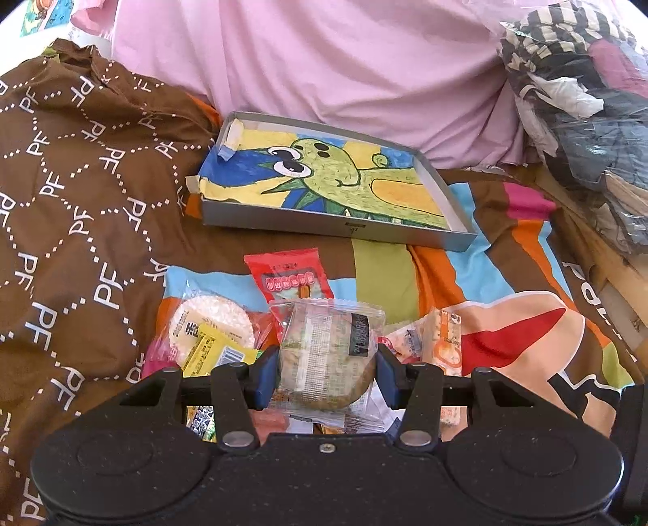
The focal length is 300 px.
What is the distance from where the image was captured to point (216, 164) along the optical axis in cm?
33.1

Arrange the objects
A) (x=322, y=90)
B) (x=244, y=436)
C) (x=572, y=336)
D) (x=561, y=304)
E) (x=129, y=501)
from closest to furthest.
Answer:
1. (x=129, y=501)
2. (x=244, y=436)
3. (x=572, y=336)
4. (x=561, y=304)
5. (x=322, y=90)

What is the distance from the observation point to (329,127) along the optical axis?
469mm

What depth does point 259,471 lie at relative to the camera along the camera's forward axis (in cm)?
5.0

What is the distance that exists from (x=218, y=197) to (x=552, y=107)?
526 millimetres

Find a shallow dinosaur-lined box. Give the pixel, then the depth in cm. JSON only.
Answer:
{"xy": [333, 183], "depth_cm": 41.0}

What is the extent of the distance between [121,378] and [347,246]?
0.264 meters

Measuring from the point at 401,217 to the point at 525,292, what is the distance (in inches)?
7.63

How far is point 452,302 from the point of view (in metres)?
0.330

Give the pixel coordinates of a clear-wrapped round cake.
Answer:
[324,356]

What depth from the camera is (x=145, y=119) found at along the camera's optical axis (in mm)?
271

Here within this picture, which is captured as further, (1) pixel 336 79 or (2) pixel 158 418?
(1) pixel 336 79

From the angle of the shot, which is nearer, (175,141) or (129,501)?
(129,501)

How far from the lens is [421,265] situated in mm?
353

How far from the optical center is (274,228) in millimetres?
317

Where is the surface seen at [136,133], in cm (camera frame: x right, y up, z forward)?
(-22.5, 17.2, 27.5)

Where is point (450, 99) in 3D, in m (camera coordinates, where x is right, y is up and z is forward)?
(0.240, 0.348, 0.477)

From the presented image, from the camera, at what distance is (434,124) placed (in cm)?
49.8

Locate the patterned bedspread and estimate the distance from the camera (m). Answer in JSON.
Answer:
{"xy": [81, 170], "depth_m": 0.218}

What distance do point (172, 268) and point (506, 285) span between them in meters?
0.392
